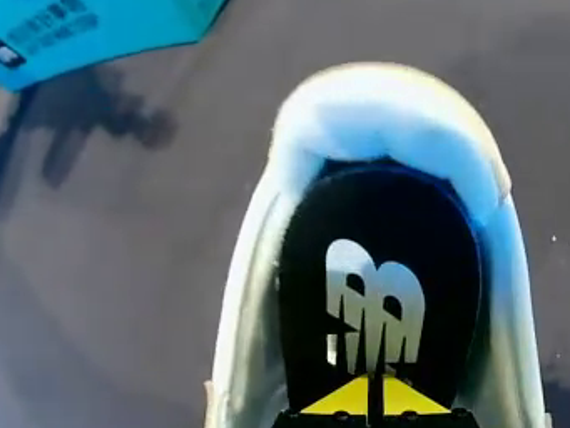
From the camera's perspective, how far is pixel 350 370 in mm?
106

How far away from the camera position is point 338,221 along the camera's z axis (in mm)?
93

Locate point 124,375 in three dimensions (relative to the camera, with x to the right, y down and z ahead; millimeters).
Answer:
(-112, 99, 198)

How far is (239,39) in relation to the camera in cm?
23.3

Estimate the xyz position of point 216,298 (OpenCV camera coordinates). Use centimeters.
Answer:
(-3.9, 4.5, 18.7)

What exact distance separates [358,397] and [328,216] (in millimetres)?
50

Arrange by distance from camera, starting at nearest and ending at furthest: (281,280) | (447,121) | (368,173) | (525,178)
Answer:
(447,121) → (368,173) → (281,280) → (525,178)

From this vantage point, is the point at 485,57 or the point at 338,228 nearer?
the point at 338,228

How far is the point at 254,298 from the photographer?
99mm

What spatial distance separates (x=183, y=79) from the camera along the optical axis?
0.785 feet

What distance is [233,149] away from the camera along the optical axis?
0.21m

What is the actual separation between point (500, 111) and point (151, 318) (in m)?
0.24

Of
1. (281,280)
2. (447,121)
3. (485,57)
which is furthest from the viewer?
(485,57)

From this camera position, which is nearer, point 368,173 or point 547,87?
point 368,173

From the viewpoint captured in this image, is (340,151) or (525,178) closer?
(340,151)

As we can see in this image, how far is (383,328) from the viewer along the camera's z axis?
0.10m

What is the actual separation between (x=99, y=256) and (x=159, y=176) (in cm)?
7.2

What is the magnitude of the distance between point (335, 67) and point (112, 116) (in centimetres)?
18.0

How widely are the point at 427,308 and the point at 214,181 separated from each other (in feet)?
0.49

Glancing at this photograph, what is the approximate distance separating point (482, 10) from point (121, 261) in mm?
292

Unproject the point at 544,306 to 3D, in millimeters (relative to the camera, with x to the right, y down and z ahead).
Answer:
(124, 44, 132)

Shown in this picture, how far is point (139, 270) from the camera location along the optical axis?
0.21m

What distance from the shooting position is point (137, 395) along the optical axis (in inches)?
7.55
